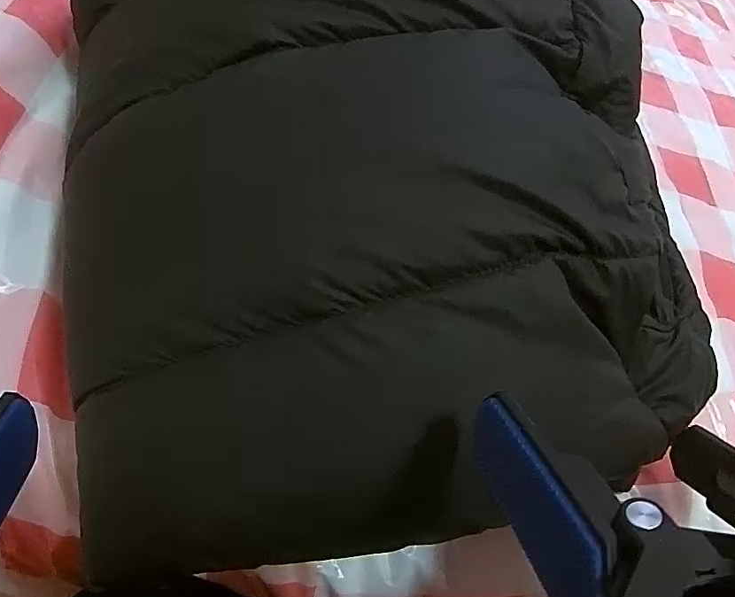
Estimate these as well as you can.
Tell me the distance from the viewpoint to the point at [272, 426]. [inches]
approximately 5.8 inches
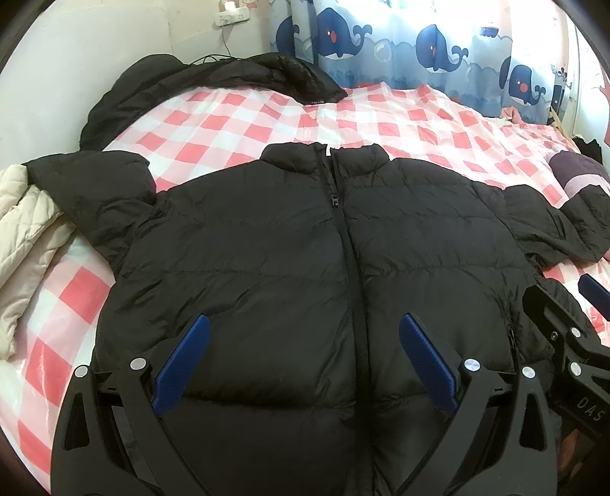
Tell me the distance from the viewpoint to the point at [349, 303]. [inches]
approximately 7.5 inches
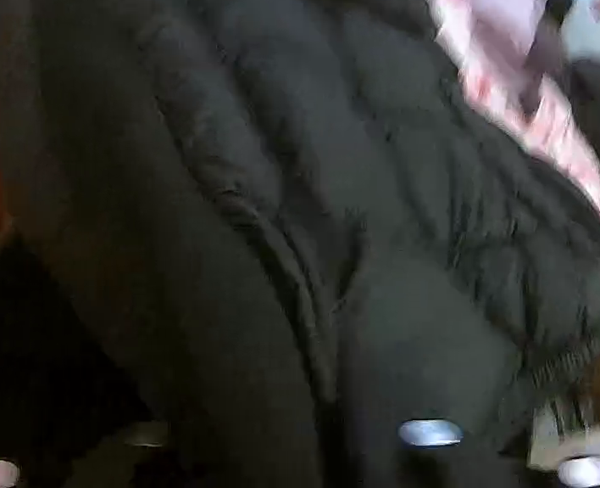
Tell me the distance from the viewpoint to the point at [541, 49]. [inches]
approximately 37.0 inches
